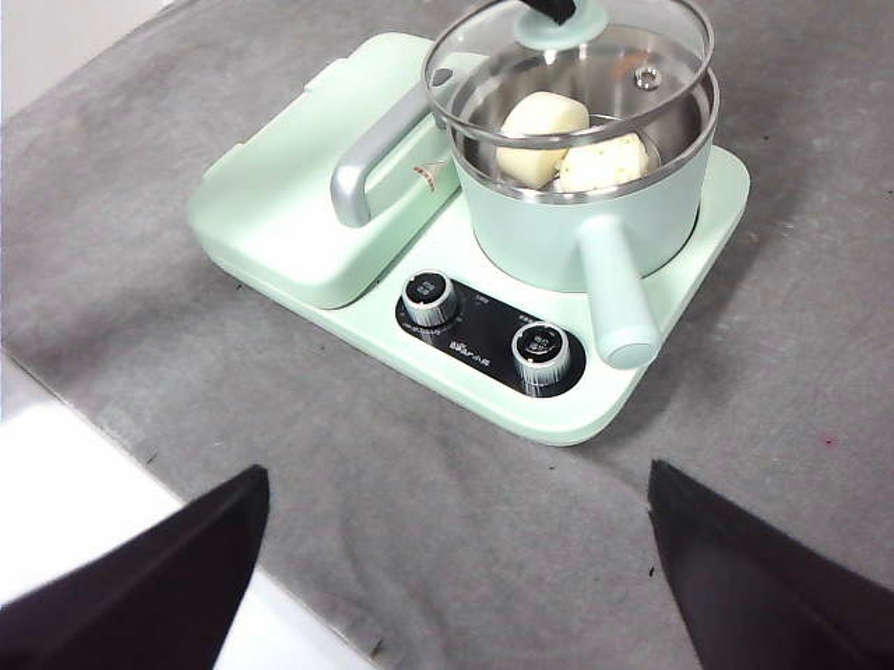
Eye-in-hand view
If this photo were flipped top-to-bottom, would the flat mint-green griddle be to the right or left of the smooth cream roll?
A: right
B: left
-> B
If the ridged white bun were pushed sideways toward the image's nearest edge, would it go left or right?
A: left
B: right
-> B
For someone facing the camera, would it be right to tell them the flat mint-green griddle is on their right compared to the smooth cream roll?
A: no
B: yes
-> B
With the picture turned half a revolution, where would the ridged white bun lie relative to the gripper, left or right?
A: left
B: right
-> A
